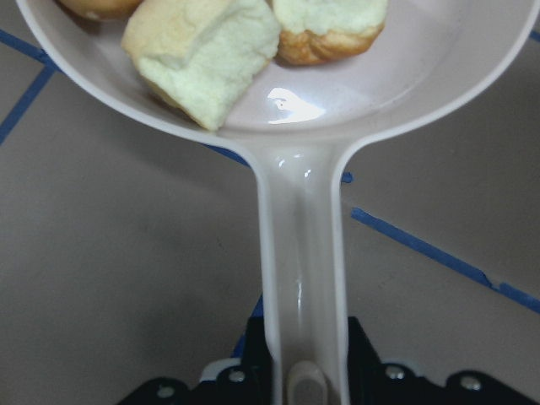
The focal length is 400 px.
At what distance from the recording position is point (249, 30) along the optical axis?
172 millimetres

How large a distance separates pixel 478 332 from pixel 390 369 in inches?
8.89

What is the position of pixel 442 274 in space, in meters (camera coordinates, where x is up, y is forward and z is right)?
(-0.056, 0.304, 0.128)

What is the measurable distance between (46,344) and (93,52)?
7.88 inches

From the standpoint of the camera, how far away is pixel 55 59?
0.15 meters

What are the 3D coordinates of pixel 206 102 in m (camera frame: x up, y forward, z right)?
(0.043, 0.172, -0.031)

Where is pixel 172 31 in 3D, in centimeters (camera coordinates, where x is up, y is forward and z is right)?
(7.1, 16.4, -4.3)

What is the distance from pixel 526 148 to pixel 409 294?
16.3 centimetres

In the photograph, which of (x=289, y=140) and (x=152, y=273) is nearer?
(x=289, y=140)

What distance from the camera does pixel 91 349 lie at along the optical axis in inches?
10.50

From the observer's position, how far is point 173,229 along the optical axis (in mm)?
291

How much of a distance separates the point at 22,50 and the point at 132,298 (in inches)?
8.32

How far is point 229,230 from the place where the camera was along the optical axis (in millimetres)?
297

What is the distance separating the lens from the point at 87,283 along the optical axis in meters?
0.28

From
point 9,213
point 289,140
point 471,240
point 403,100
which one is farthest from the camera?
point 471,240

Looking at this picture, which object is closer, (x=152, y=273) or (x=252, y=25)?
(x=252, y=25)

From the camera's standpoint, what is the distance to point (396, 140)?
322 mm

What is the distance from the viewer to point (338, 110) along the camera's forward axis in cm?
19.0

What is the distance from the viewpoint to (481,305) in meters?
0.30

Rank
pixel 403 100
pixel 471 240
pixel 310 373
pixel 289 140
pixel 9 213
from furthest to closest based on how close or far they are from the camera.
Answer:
pixel 471 240 > pixel 9 213 > pixel 403 100 > pixel 289 140 > pixel 310 373

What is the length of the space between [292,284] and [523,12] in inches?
5.91

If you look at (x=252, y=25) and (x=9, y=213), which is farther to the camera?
(x=9, y=213)
